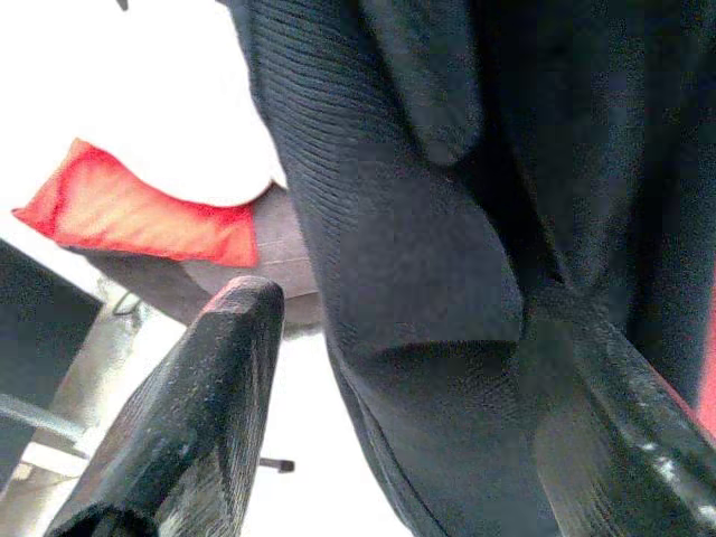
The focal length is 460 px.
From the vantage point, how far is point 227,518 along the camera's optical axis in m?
0.065

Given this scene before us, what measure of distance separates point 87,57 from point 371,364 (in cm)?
72.7

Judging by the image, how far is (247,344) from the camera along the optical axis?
0.071 m

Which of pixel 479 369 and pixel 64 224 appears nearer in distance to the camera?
pixel 479 369

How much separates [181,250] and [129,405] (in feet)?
2.384

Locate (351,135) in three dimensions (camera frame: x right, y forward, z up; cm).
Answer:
(-0.1, 6.7, 2.0)

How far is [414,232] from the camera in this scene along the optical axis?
2.95 inches

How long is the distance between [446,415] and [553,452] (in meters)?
0.032

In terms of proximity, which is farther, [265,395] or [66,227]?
[66,227]

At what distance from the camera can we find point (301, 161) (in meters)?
0.072

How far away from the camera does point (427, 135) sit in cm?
6.8

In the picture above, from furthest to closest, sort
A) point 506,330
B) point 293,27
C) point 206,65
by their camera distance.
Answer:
point 206,65
point 506,330
point 293,27

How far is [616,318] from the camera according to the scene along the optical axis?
94 mm

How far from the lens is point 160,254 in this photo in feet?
2.452

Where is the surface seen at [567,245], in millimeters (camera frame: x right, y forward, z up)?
(39, 85, 4)

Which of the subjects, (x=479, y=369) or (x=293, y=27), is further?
(x=479, y=369)

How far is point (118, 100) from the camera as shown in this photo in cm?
62.4

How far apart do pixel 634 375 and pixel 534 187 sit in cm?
3.5

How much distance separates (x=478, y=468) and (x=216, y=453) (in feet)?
0.254

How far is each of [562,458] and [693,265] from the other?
42 millimetres

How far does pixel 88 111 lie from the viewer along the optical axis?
0.626 metres

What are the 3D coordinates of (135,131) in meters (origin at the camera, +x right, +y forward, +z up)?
(-0.316, 0.631, 0.193)

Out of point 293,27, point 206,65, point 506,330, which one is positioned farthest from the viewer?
point 206,65
